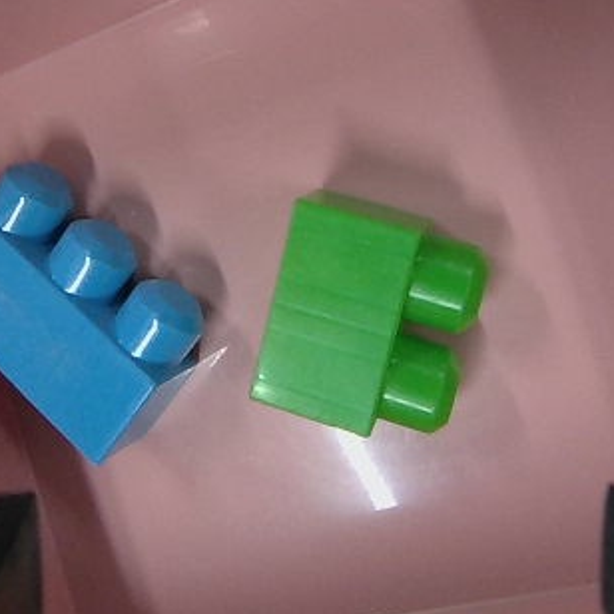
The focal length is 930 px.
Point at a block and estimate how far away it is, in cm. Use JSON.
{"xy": [36, 290], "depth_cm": 30.9}
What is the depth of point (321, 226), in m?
0.269
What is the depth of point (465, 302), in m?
0.262
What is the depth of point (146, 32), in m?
0.324
